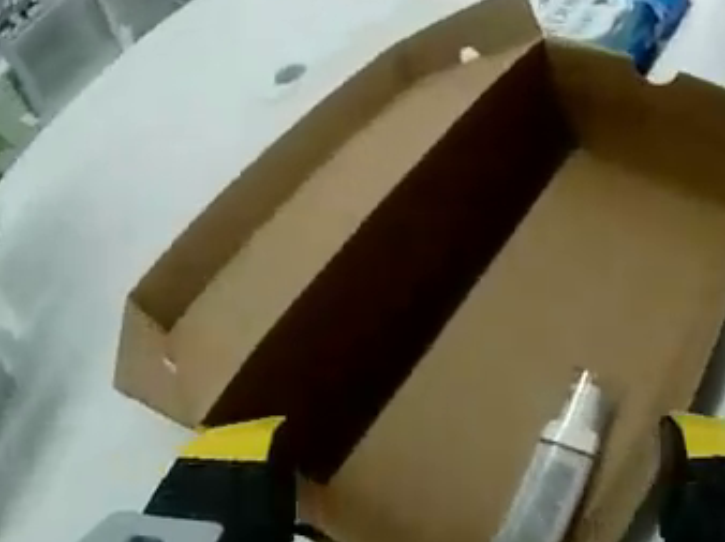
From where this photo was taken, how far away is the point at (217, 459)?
It's about 9.6 cm away.
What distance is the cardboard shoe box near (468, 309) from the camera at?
Close to 26.0 cm.
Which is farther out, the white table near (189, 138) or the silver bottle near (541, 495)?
It's the white table.
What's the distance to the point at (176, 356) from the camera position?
I'd say 25.6 cm.
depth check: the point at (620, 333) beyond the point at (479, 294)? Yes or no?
no
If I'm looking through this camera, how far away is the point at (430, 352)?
Approximately 25.4 cm.
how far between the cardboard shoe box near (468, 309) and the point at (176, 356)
Straight line: 17.7 cm.
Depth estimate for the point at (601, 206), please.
It's 26.3 cm away.
